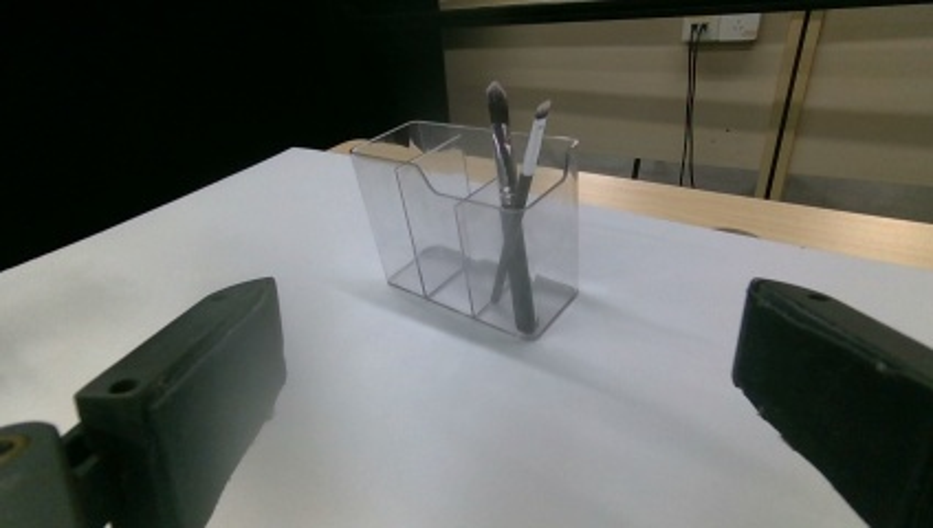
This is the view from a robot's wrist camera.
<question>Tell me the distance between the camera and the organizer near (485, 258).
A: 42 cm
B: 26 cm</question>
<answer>B</answer>
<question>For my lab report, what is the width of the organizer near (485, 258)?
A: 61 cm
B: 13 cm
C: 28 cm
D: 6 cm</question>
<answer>B</answer>
